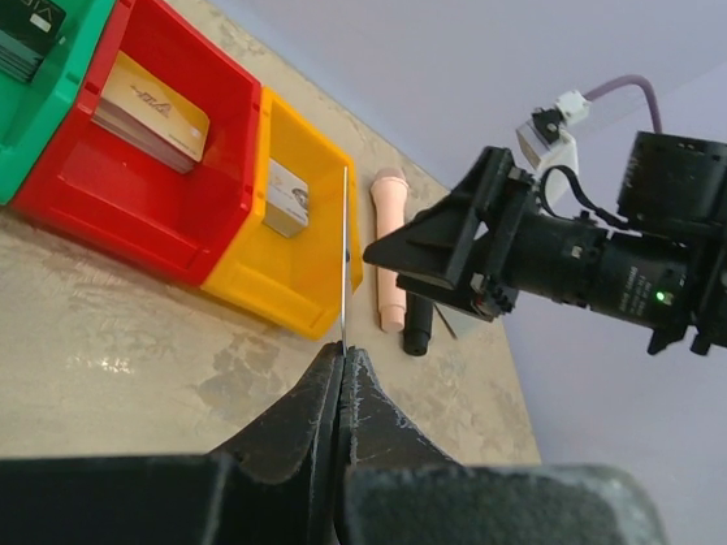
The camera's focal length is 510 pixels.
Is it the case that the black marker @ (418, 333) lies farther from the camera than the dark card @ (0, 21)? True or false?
true
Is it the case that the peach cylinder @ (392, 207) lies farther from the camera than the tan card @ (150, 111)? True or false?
true
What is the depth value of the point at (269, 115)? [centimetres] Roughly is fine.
41 cm
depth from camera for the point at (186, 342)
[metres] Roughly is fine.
0.36 m
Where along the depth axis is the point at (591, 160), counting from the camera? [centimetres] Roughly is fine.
90 cm
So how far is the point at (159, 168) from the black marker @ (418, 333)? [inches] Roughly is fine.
13 in
